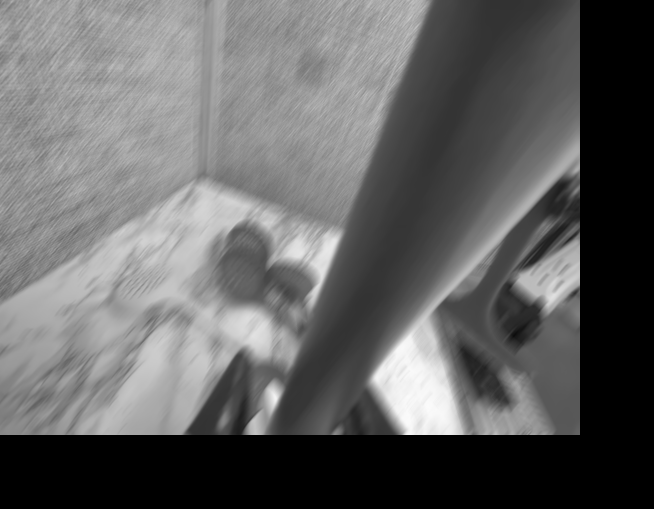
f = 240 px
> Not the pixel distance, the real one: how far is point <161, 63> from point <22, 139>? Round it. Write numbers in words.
thirty centimetres
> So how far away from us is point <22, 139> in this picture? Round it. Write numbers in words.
thirty-three centimetres
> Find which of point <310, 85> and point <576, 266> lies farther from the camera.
point <310, 85>
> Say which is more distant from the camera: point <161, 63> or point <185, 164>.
point <185, 164>
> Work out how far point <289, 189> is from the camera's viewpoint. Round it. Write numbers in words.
seventy-seven centimetres
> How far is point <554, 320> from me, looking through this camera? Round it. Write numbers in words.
sixty-four centimetres
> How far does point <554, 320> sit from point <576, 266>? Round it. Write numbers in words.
forty centimetres
